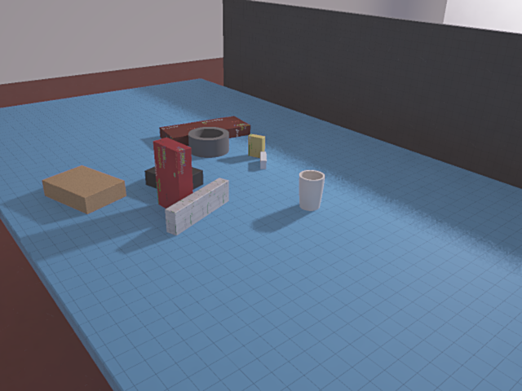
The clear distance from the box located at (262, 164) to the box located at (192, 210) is 18.3 cm.
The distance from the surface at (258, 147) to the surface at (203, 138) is 14.1 cm.
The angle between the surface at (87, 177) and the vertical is 90°.
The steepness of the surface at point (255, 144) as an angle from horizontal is 90°.
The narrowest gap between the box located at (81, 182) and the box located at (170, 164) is 8.2 cm.
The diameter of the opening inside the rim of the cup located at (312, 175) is 4.5 cm.
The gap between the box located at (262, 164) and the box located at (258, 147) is 1.0 cm.
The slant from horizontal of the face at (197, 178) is 89°.
